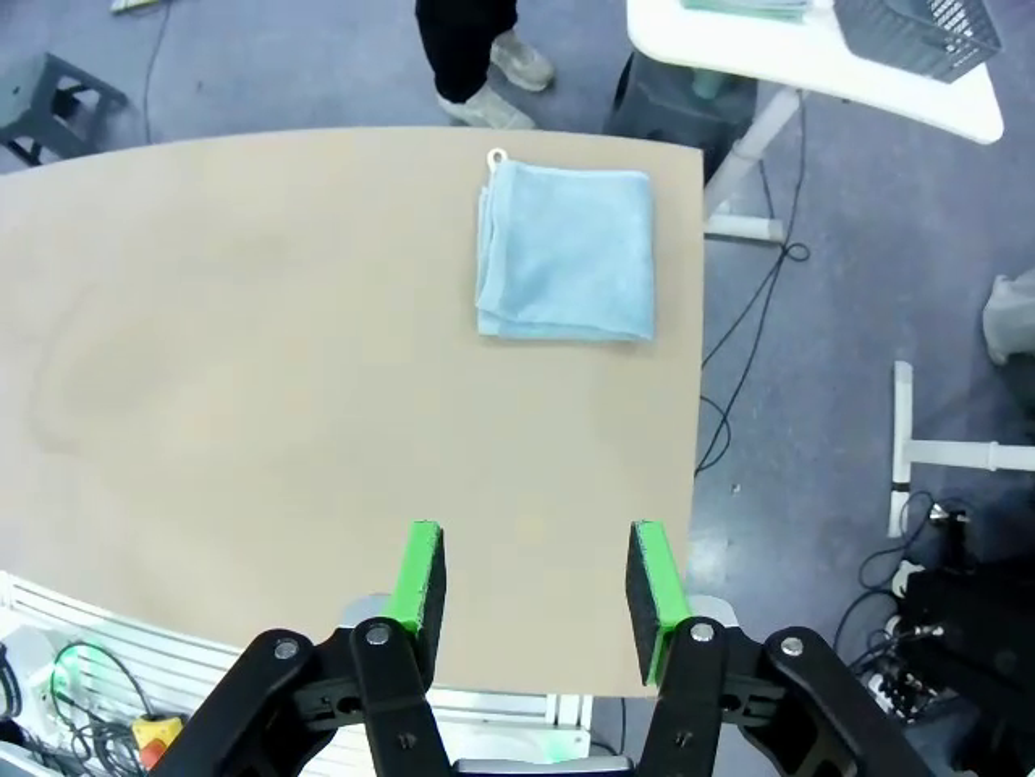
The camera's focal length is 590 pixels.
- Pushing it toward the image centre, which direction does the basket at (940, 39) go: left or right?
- left
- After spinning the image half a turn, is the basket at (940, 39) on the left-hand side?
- yes
